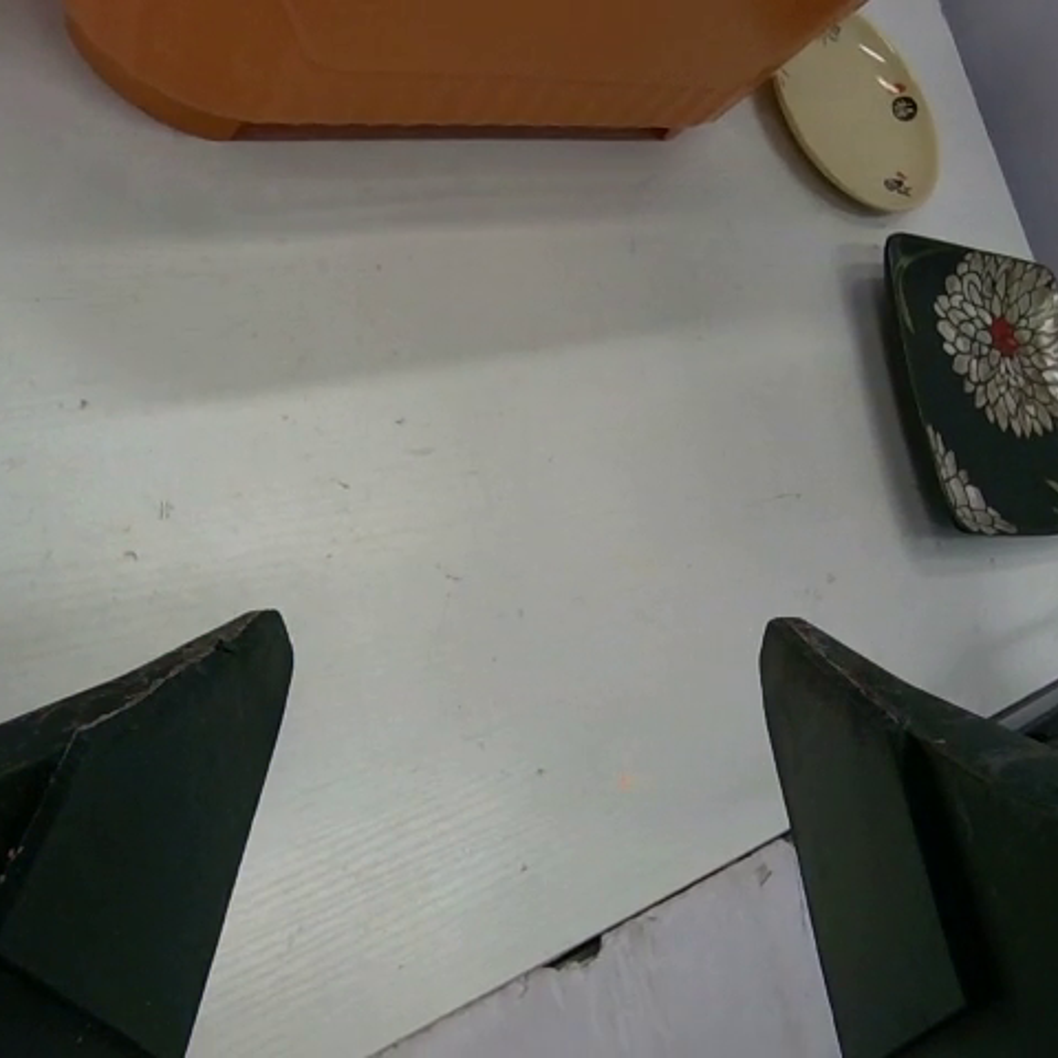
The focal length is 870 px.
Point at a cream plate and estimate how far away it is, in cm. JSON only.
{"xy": [856, 109], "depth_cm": 56.7}
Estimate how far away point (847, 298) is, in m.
0.525
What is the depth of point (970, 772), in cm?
7.9
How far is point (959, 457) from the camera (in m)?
0.531
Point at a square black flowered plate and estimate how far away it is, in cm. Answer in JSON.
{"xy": [981, 320], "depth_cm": 57.7}
